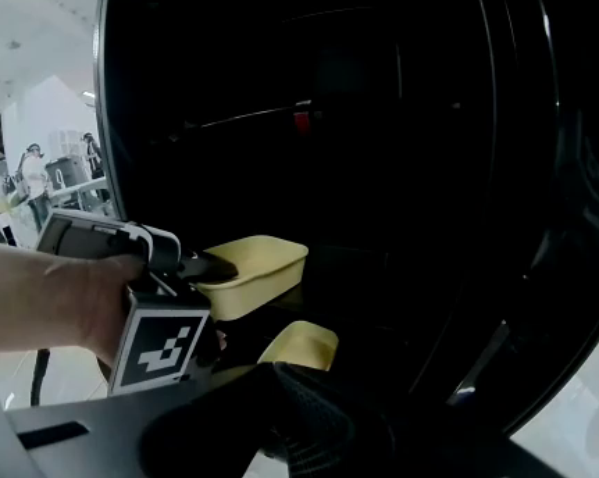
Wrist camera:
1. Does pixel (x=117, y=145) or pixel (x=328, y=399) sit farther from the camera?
pixel (x=117, y=145)
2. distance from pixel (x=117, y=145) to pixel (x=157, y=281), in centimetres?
17.1
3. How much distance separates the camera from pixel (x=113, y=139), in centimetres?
16.3
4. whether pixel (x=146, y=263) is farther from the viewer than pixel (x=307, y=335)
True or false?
false
